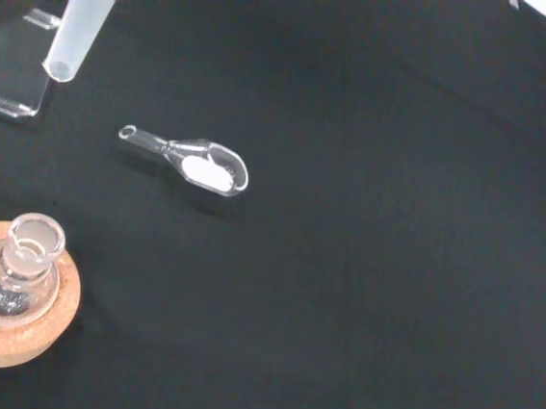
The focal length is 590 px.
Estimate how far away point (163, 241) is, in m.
0.424
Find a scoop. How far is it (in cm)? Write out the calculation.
Position in the image: (204, 163)
Opposite edges: (122, 128), (247, 182)
Span in pixels = sqrt((247 - 122)^2 + (182 - 128)^2) = 136 px
Actual span: about 10.6 cm
Distance from the camera = focal length * actual span / span in pixels = 590 * 10.6 / 136 = 46.0 cm
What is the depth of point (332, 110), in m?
0.591
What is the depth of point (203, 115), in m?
0.497
